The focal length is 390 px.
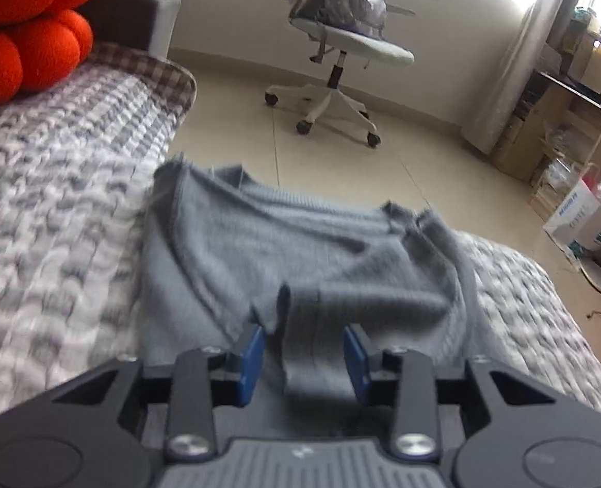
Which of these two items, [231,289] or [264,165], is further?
[264,165]

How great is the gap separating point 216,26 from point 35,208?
2.01 meters

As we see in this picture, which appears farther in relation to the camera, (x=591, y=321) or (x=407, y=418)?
(x=591, y=321)

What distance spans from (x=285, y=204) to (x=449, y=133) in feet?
7.74

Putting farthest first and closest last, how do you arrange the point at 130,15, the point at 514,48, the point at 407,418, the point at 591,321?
the point at 514,48, the point at 591,321, the point at 130,15, the point at 407,418

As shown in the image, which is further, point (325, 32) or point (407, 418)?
point (325, 32)

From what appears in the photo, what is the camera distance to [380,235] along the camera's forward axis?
328mm

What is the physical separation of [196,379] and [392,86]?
2.38 meters

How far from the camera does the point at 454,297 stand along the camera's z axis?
27.3 centimetres

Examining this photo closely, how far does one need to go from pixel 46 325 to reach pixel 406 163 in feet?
5.56

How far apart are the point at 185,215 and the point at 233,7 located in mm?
2015

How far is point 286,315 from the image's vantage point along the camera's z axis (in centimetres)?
20.4

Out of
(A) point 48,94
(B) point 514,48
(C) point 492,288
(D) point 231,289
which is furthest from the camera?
(B) point 514,48

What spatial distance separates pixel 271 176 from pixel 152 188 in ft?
3.17

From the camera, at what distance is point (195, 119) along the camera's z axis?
1.41 meters

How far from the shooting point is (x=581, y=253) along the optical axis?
1.51m

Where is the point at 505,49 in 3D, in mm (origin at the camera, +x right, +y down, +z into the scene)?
(1331, -1264, 2011)

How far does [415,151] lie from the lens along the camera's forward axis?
1884 mm

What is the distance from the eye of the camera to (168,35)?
683mm

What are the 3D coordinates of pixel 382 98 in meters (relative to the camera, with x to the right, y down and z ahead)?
(0.497, -0.890, 2.201)

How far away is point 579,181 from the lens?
57.57 inches

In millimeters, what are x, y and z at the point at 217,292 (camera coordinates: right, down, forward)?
(-49, 29, 224)

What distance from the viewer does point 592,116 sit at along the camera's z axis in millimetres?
1662
